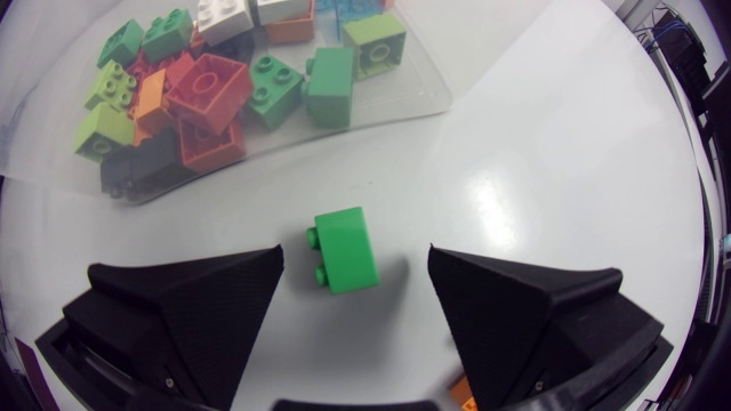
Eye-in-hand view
[request] In this image, is the green plastic duplo brick located at column 345, row 251 narrower than 4 centimetres? Return JSON.
[reply] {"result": true}
[request] Please tell me how long the green plastic duplo brick located at column 345, row 251 is. [centimetres] Return JSON.
[reply] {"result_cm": 3.1}
[request] Is the green plastic duplo brick located at column 345, row 251 farther from the camera than the white worktop located at column 548, row 150, or is it the other way around? Return JSON.
[reply] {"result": "white worktop"}
